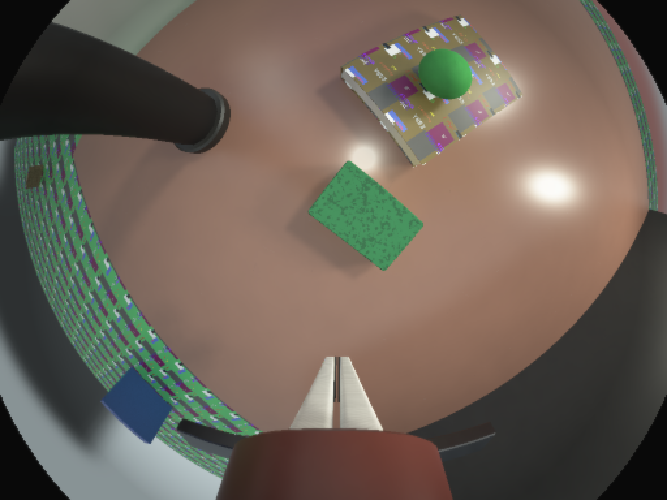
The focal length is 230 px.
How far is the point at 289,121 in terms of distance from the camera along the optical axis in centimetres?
23.5

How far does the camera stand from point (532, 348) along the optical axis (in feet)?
1.087

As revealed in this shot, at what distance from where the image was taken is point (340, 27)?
194 millimetres

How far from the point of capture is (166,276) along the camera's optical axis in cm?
29.8

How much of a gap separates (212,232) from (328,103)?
222 mm

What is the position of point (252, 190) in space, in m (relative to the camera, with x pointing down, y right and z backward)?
(-0.073, -0.100, -0.260)

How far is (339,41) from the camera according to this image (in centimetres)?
20.1

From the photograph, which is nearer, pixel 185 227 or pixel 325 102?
pixel 325 102

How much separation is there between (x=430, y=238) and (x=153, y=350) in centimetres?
198.0

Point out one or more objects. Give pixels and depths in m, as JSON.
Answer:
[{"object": "book", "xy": [413, 103], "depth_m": 0.197}, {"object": "sponge", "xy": [365, 216], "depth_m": 0.232}, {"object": "ball", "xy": [444, 73], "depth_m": 0.143}]

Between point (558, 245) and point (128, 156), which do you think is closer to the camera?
point (128, 156)

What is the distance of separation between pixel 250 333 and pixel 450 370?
1.170 ft

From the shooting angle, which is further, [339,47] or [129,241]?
[129,241]

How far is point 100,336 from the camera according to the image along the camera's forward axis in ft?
4.234

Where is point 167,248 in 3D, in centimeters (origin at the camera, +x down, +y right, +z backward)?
(-0.3, -25.6, -28.4)

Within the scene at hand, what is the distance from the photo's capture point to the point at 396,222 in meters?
0.232

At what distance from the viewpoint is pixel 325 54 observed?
207 mm

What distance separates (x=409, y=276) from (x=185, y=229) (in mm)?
319
